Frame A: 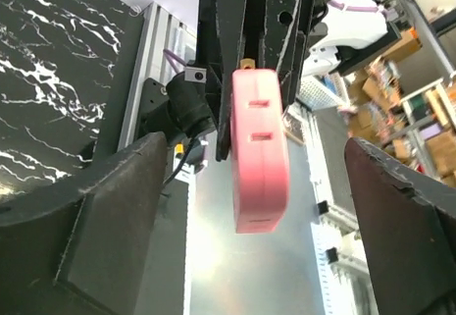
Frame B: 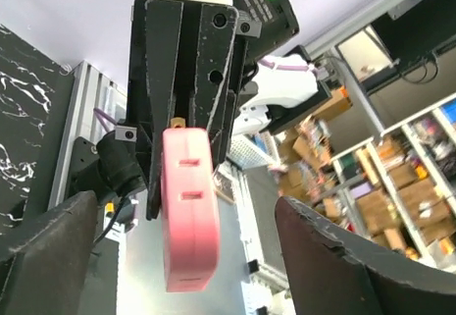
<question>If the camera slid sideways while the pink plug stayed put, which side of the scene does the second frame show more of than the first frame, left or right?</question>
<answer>right</answer>
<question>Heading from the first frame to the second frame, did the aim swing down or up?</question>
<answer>up</answer>
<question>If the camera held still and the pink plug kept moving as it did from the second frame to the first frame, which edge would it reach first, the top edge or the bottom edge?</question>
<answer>the top edge</answer>
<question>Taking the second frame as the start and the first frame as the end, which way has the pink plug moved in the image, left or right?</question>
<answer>right</answer>
